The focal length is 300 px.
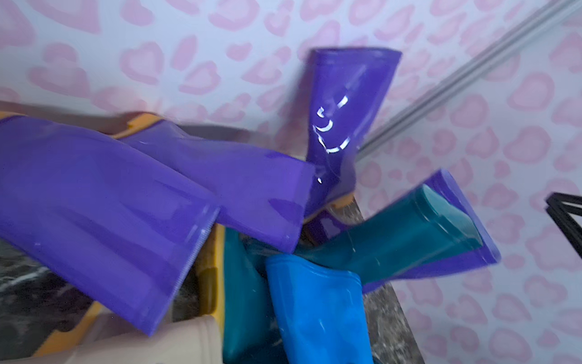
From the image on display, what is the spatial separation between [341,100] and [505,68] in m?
0.42

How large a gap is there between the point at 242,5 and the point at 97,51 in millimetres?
180

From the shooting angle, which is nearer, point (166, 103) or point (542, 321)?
point (166, 103)

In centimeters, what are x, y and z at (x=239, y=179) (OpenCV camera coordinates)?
(-7.3, -0.1, 40.7)

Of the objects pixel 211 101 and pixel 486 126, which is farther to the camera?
pixel 486 126

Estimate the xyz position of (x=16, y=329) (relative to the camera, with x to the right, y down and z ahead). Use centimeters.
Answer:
(-27.7, 13.9, 26.3)

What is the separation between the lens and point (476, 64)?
736mm

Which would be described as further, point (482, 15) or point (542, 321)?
point (542, 321)

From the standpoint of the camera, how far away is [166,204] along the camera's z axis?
0.32 m

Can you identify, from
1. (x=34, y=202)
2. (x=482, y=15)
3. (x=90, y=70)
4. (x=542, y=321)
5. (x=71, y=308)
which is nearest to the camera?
(x=34, y=202)

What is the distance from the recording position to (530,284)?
27.00 inches

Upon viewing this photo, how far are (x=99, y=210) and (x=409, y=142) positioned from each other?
75.9 cm

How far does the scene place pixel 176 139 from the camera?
0.41 m

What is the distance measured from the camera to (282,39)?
0.46 m

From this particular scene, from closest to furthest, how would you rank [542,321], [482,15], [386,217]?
[386,217], [482,15], [542,321]

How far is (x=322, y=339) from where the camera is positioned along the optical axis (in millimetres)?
384

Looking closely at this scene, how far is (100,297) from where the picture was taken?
0.777ft

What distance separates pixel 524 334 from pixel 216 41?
811mm

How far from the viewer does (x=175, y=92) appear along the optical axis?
450 millimetres

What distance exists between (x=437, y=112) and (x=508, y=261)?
1.156 feet

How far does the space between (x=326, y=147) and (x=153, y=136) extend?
0.999ft

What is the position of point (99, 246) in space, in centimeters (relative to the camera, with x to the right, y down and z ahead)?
(-18.1, 5.6, 26.1)

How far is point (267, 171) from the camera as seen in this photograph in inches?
17.32
